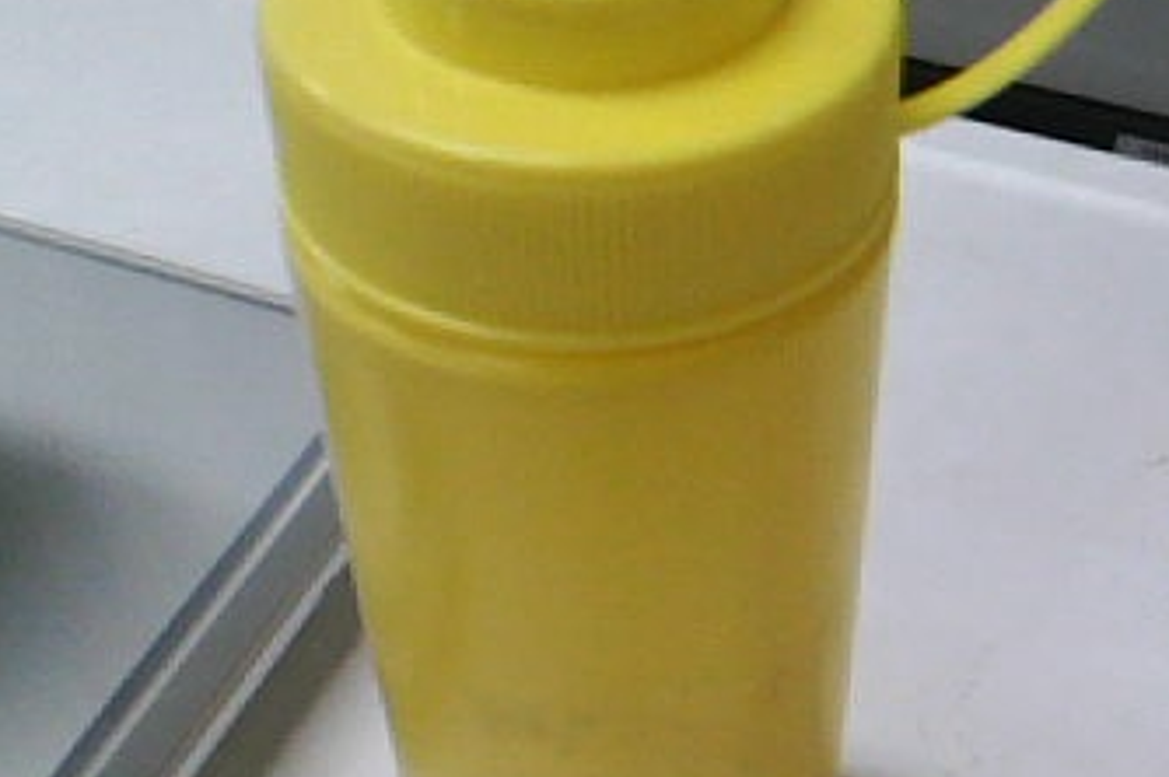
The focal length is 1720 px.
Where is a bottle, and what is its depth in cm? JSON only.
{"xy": [586, 43], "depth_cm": 14.2}
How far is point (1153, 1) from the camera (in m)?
0.404
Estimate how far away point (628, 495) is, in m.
0.162
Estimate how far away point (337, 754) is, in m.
0.290
